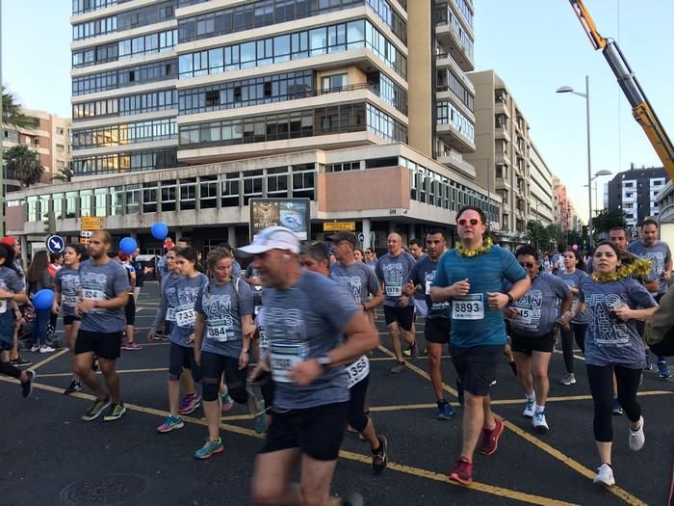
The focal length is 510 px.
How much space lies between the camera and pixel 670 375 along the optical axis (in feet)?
23.6

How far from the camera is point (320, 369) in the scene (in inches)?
99.7

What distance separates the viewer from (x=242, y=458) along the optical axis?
4500 mm

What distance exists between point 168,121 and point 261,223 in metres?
34.6

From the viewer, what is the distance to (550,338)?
16.7ft

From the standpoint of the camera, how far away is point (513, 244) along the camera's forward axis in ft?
224

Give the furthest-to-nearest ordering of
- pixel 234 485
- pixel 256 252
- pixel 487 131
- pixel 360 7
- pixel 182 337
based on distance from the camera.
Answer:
pixel 487 131 > pixel 360 7 > pixel 182 337 > pixel 234 485 > pixel 256 252

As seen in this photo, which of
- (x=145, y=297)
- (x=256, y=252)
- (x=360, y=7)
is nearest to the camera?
(x=256, y=252)

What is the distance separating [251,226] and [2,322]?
1531 centimetres

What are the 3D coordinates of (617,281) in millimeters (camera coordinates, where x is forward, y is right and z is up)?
(4281, 2374, -244)

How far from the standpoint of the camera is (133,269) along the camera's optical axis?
11.7 m

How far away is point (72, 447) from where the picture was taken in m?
4.78

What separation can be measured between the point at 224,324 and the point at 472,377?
7.33 ft

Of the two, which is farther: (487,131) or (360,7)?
(487,131)

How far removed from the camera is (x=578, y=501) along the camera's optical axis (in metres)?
3.64

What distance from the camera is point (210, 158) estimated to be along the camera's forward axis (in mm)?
43062

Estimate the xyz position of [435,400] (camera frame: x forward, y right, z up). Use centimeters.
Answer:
(613, 120, -179)

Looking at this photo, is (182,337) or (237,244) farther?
(237,244)

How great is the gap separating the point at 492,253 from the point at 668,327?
182 cm

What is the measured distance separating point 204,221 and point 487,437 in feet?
126

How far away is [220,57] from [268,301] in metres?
43.2

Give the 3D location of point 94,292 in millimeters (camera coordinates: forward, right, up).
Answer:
(5340, -2555, -417)

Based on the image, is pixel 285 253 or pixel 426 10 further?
pixel 426 10
